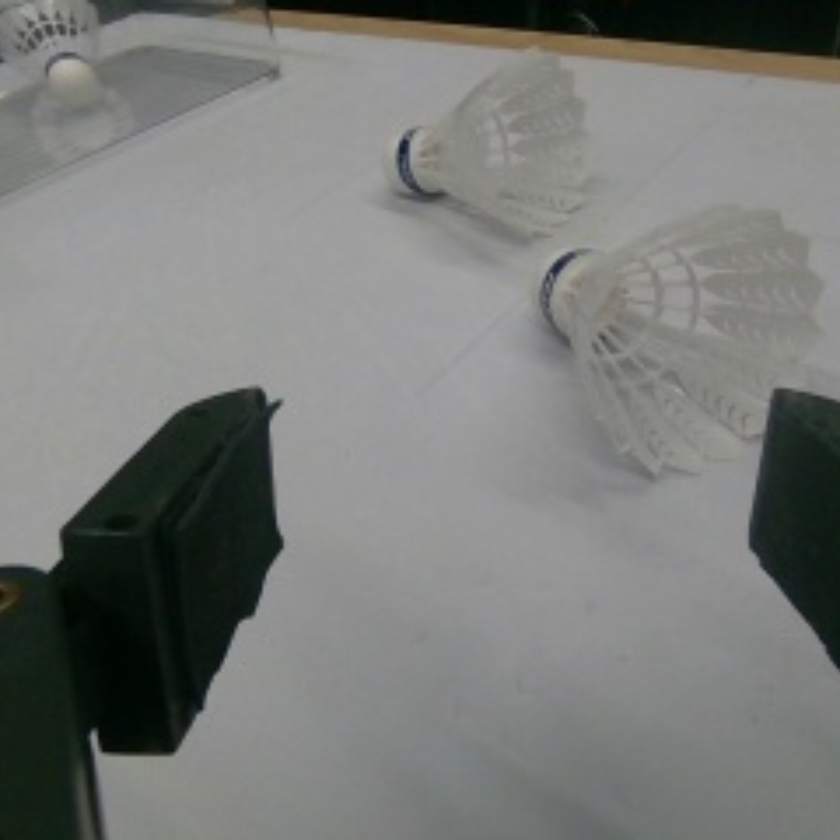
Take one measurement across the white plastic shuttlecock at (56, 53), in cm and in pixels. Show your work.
Physical size ≈ 4.2 cm
Edge pixels: (0, 59), (94, 50)
Size in pixels = √((94 − 0)² + (59 − 50)²) = 94 px
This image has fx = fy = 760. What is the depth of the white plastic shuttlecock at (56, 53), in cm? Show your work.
Distance from the camera = focal length × physical size / size in pixels = 760 × 4.2 / 94 = 34.0 cm
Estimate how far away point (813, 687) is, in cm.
14.4
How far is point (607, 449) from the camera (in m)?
0.197
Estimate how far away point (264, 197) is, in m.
0.331
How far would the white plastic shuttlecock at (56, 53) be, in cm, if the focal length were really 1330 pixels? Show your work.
Distance from the camera = focal length × physical size / size in pixels = 1330 × 4.2 / 94 = 59.4 cm
